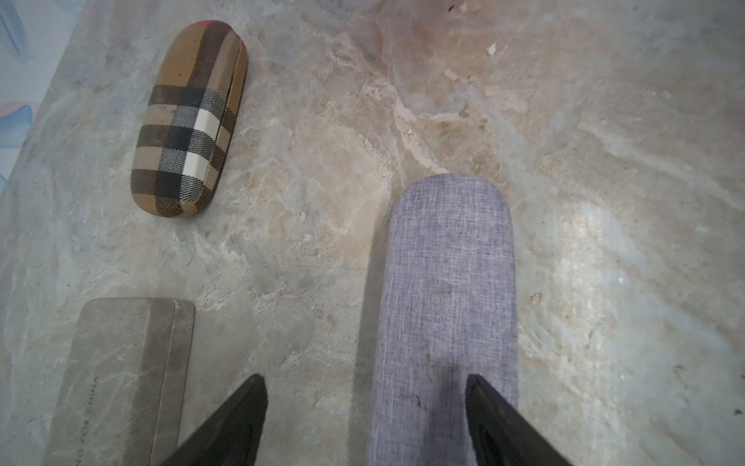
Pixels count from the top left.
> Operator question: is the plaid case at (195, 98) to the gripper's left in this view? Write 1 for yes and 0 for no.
1
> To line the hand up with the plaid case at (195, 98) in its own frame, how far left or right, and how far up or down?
128 mm to the left and 87 mm up
